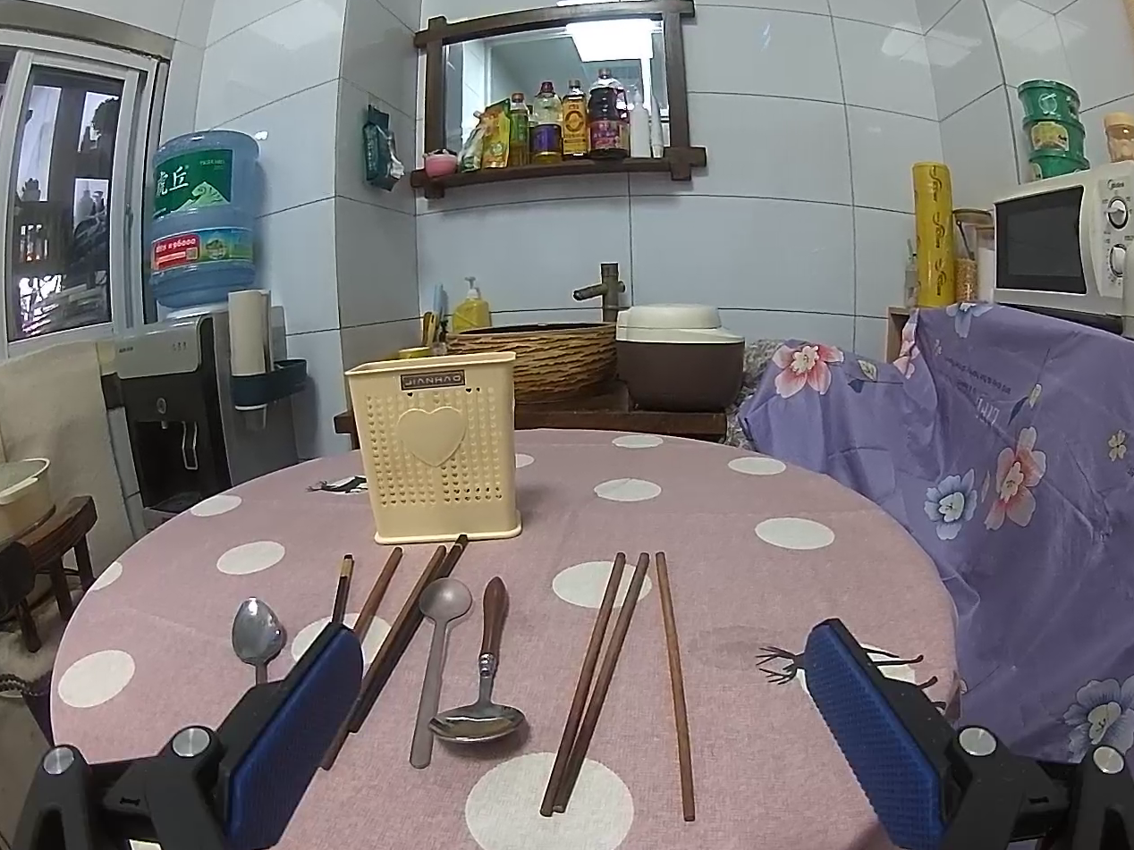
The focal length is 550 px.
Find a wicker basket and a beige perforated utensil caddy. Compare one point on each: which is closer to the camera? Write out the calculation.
Wicker basket: pixel (562, 361), depth ≈ 104.9 cm
Beige perforated utensil caddy: pixel (434, 418), depth ≈ 44.3 cm
Depths: 44.3 < 104.9
Closer: beige perforated utensil caddy
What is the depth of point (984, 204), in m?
0.961
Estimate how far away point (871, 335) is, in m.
1.310
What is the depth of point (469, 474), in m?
0.464
